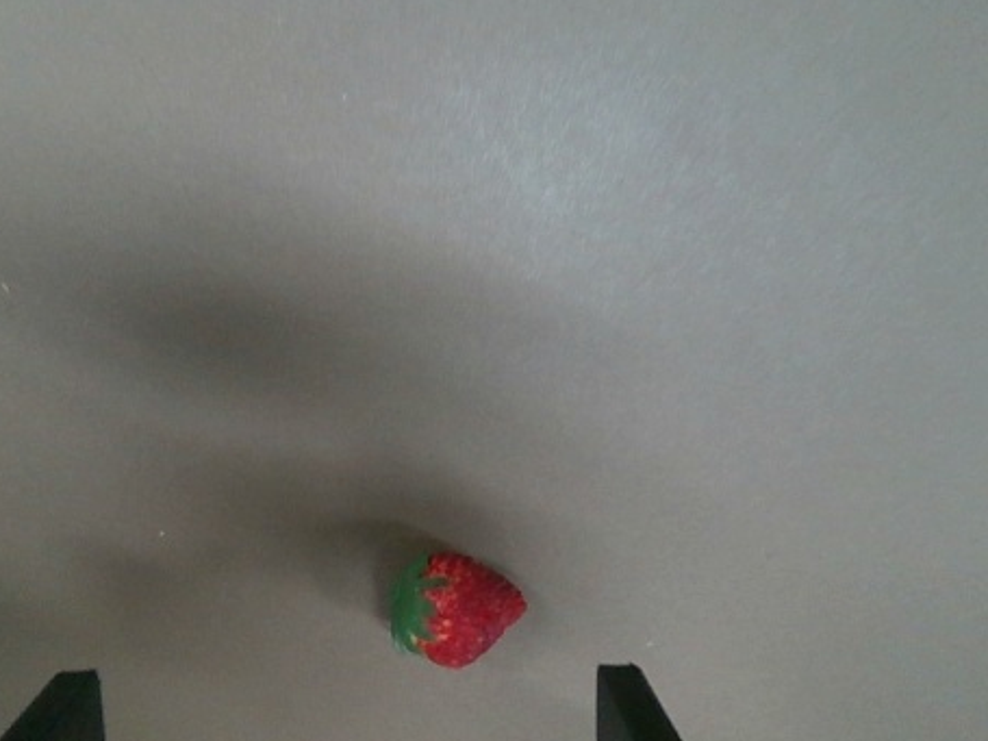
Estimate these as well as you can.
Query: What is the lateral distance, with direction, from the gripper tips to the small red strawberry, in centimetres?
Result: Right 2.4 cm
Query: Advance the TCP 3 cm along its approach direction: would it remain short of the small red strawberry? Write 1 for yes and 0 for no.
Result: 1
